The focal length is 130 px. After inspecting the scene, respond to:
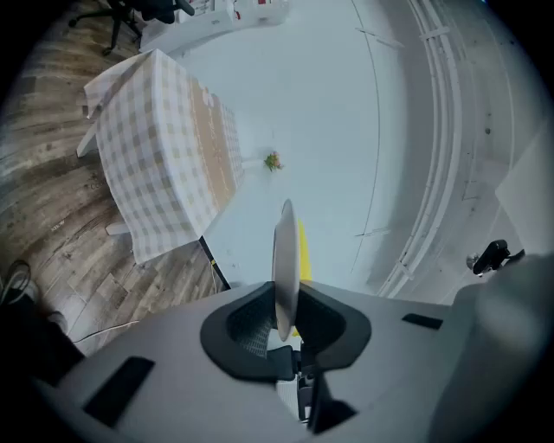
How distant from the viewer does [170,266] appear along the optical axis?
95.3 centimetres

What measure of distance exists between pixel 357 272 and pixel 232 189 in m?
2.382

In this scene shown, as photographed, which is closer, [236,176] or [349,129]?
[236,176]

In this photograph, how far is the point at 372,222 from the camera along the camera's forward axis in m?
1.529

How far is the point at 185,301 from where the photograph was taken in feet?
3.352

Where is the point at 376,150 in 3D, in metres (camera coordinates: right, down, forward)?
(1.009, -0.712, 1.103)

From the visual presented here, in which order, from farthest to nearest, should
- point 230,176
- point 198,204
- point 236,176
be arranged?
point 236,176
point 230,176
point 198,204

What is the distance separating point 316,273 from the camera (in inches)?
75.07

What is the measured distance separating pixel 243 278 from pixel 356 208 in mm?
1835

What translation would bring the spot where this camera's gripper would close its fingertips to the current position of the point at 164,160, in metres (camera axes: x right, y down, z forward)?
(-0.320, -0.207, 0.157)

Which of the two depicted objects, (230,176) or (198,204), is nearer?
(198,204)

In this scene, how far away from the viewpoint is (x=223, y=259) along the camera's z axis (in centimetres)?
164.5

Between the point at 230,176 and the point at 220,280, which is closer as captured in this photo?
the point at 230,176

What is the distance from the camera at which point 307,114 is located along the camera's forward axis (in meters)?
0.953

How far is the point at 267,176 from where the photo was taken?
46.93 inches

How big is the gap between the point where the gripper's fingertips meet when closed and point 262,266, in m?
1.761

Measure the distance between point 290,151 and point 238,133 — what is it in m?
0.488

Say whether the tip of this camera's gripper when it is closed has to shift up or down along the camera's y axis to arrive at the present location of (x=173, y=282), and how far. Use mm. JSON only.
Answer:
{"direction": "down", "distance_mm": 550}

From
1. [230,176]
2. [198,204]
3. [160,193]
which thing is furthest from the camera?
[230,176]

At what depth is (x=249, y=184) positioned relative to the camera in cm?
121.2

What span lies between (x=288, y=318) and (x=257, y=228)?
138.5 cm

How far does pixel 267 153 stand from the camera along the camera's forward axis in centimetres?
109.7

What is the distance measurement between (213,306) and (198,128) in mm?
608

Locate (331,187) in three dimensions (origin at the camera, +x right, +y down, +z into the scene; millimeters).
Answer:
(514, -312, 1274)

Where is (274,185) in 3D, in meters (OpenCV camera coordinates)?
(-0.058, -0.310, 1.235)

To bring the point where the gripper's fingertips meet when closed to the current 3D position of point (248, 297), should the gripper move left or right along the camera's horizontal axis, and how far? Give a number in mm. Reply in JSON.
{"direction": "left", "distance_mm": 29}

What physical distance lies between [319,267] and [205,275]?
1598 mm
